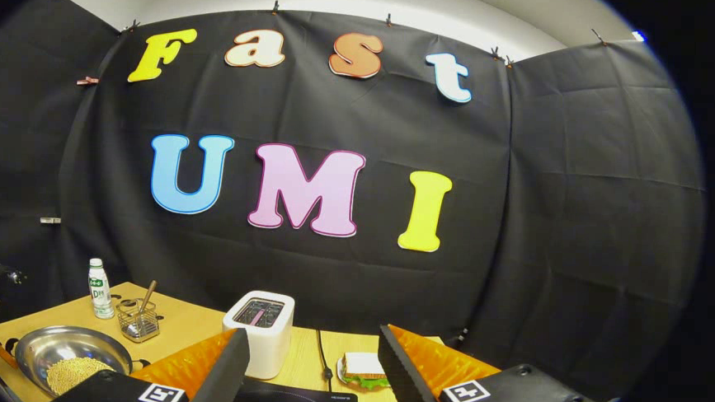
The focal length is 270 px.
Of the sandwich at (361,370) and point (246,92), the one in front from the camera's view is the sandwich at (361,370).
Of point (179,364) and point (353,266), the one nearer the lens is point (179,364).
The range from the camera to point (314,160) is 87.7 cm.
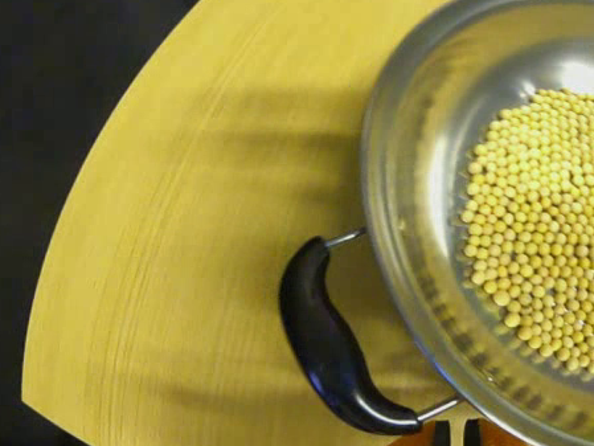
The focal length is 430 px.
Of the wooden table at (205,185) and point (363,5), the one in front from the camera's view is the wooden table at (205,185).
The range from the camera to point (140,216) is 26.0 cm.
